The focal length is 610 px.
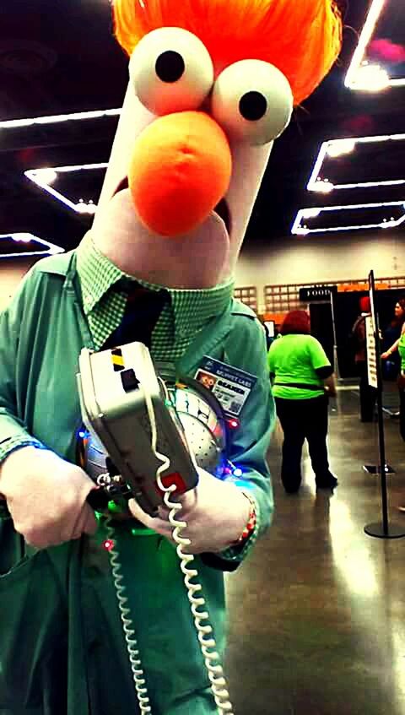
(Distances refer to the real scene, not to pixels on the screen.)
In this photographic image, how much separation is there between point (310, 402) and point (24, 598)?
338 cm

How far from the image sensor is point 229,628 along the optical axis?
2.40 metres

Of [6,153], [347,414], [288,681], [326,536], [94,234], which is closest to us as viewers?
[94,234]

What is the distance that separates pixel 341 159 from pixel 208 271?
6632mm

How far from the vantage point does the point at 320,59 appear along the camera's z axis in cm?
80

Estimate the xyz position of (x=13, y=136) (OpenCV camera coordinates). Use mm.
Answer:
(-1612, -1881, 5199)

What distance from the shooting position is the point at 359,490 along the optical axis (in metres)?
4.07

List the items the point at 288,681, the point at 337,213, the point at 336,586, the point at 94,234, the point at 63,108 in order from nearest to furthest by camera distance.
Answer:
the point at 94,234 < the point at 288,681 < the point at 336,586 < the point at 63,108 < the point at 337,213

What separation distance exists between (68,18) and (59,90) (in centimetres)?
95

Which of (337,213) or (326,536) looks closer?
(326,536)

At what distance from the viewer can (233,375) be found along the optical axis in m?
0.90

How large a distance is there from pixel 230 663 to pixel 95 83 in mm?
3761

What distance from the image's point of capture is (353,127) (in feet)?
17.6

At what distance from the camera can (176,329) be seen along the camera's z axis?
84cm

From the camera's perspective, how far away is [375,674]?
2.02 meters

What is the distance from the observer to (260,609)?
99.3 inches

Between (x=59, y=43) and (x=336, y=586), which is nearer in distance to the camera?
(x=336, y=586)

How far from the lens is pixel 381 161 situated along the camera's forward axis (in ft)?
23.0

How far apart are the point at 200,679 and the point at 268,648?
5.05ft

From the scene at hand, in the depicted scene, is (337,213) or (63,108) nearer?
(63,108)

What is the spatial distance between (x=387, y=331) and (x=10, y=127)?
4.57 meters

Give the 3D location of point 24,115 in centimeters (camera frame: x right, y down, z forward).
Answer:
(-139, -188, 475)

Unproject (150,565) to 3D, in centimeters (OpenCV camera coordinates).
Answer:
(-7, 29, 84)
